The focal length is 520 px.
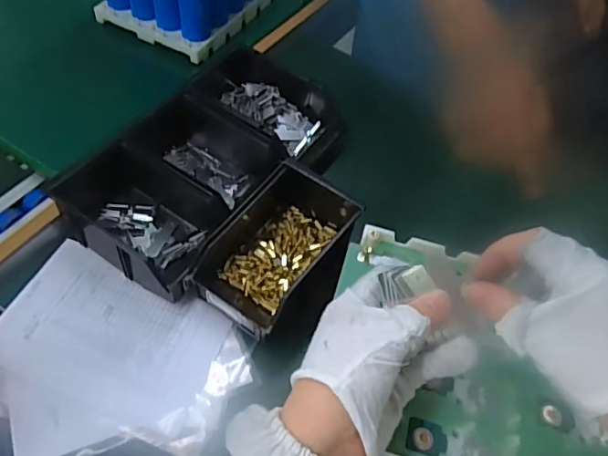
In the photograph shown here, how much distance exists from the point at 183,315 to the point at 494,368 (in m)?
0.307

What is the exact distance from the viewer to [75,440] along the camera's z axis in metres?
0.455

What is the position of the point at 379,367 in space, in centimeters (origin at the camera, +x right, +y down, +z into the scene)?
(4.2, 7.9, 29.6)

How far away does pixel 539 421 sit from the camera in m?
0.360

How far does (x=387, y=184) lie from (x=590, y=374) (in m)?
0.503

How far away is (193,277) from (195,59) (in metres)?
0.328

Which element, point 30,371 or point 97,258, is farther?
point 97,258

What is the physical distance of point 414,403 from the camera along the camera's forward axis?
0.367m

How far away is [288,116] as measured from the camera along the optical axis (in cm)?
68.9

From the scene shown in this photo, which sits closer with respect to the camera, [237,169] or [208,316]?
[208,316]

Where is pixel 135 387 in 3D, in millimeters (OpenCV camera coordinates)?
(-159, 150, 494)

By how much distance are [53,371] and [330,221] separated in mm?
324

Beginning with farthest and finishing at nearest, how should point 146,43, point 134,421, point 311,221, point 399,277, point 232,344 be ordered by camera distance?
point 146,43, point 311,221, point 232,344, point 134,421, point 399,277

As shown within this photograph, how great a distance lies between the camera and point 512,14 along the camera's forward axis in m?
0.880

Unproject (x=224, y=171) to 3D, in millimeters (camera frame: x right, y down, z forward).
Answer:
(-100, -70, 653)

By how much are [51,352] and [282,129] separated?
369 mm

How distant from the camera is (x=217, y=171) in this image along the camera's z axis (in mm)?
651

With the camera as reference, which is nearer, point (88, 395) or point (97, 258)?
point (88, 395)

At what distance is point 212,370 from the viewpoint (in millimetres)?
515

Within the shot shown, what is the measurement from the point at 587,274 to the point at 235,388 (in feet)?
1.116

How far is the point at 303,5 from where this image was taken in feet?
2.653

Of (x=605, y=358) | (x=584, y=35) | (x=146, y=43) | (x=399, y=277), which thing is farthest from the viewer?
(x=584, y=35)

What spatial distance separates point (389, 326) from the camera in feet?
1.010
